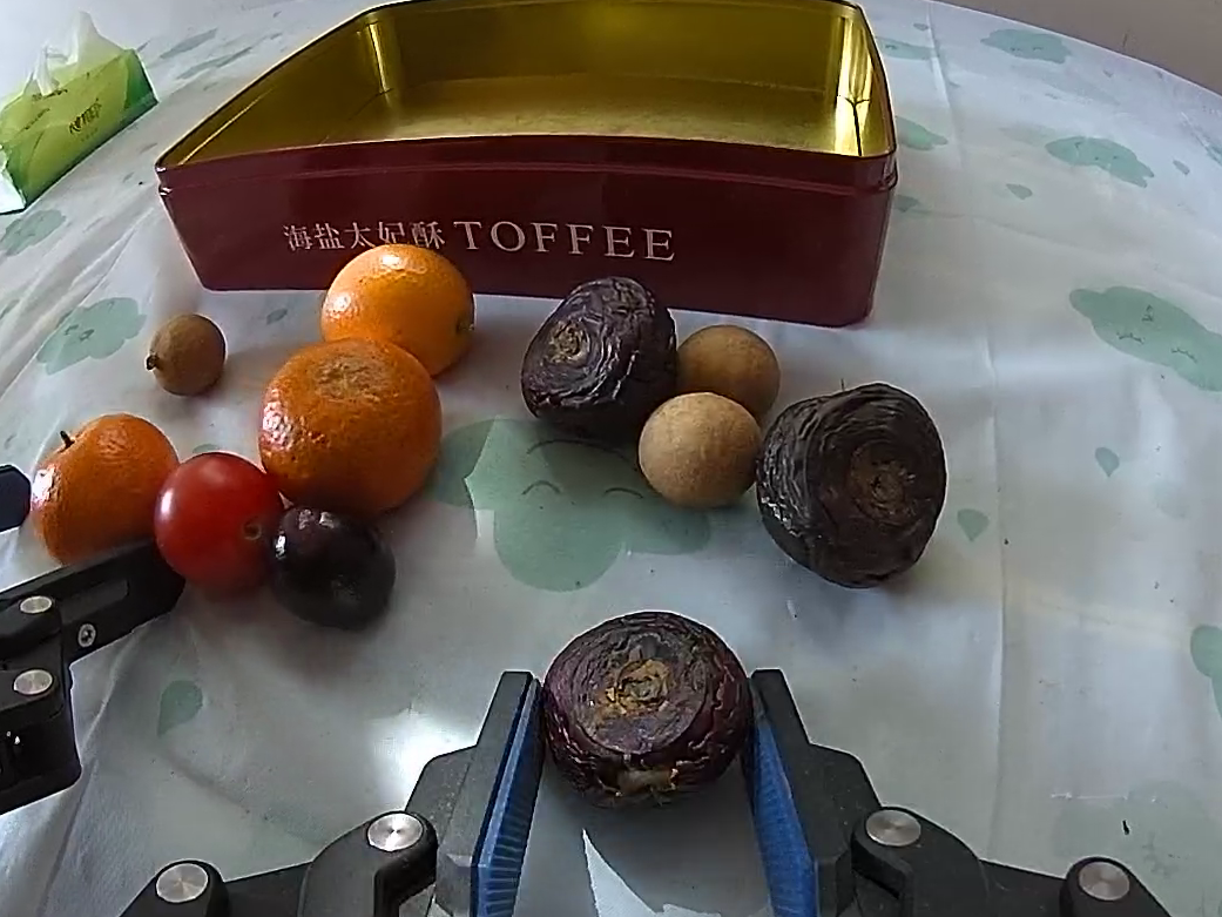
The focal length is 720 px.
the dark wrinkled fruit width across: 1.3 in
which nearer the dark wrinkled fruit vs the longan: The dark wrinkled fruit
